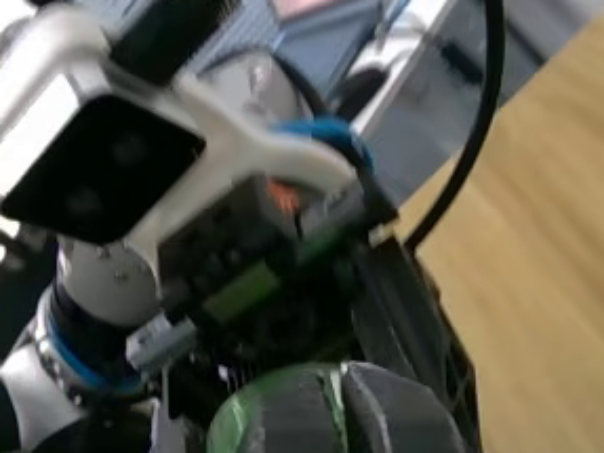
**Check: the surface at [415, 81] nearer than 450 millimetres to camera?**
no

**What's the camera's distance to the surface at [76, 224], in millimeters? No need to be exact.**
Maybe 194 millimetres.

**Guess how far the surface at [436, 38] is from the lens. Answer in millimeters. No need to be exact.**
Roughly 1023 millimetres.

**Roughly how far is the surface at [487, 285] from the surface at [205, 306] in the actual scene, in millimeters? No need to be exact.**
Straight line: 387 millimetres.

